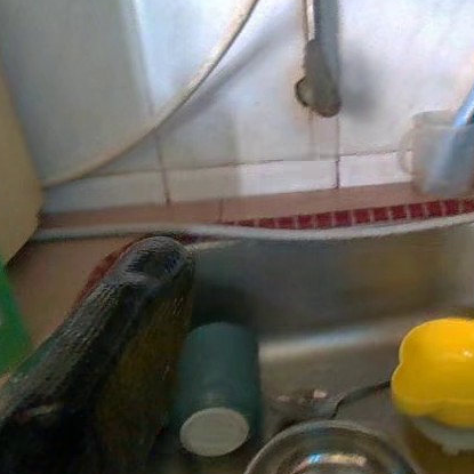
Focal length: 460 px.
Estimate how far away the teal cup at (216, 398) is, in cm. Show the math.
Physical size ≈ 11.5 cm
Endpoints: (216, 322), (216, 456)
Apparent size = 456 − 322 = 134 px
Depth = focal length × physical size ÷ apparent size = 460 × 11.5 ÷ 134 = 39.5 cm
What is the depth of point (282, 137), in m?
0.491
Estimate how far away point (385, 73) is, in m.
0.479
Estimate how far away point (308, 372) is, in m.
0.474
